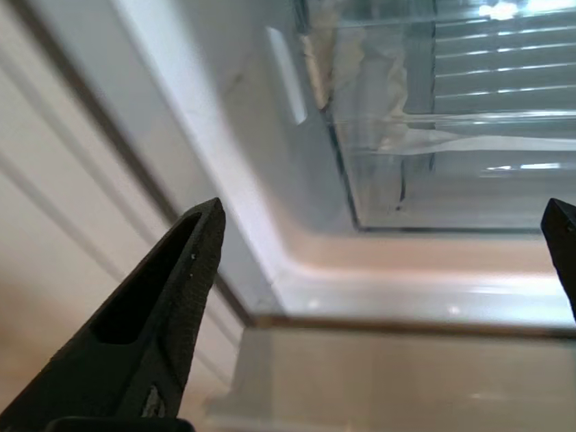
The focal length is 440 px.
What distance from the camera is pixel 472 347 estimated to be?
266mm

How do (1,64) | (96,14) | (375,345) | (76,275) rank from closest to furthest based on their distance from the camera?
(96,14)
(1,64)
(375,345)
(76,275)

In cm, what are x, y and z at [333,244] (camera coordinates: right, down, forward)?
(2.8, 1.7, 27.7)

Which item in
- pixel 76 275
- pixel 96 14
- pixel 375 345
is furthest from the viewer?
pixel 76 275

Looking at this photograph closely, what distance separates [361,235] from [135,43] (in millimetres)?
163

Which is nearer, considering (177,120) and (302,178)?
(177,120)

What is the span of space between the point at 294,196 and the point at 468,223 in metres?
0.105

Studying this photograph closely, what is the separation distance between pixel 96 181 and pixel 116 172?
0.017 m

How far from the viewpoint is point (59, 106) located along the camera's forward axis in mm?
230

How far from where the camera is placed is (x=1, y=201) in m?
0.308

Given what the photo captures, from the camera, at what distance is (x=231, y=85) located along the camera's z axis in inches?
7.94

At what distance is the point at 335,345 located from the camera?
29.0 centimetres

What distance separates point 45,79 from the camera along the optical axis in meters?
0.218

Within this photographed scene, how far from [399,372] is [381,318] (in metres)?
0.037

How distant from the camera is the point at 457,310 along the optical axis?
0.267 meters

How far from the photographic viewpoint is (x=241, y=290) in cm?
30.2

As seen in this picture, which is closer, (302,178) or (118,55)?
(118,55)

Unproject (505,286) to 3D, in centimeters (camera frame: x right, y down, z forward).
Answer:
(12.5, 4.0, 24.6)

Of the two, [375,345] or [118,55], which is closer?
[118,55]

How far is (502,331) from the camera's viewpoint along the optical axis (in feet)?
0.877

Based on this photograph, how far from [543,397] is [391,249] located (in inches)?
4.72

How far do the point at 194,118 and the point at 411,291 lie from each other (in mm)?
158

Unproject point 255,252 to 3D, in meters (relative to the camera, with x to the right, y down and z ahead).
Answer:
(-0.018, 0.021, 0.270)
